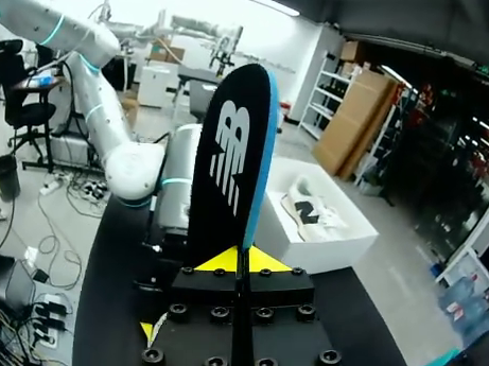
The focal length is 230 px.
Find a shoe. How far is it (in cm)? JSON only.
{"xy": [319, 224], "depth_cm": 63.4}
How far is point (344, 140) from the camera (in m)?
3.24
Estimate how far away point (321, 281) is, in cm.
51.4
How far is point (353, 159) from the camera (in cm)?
322.3
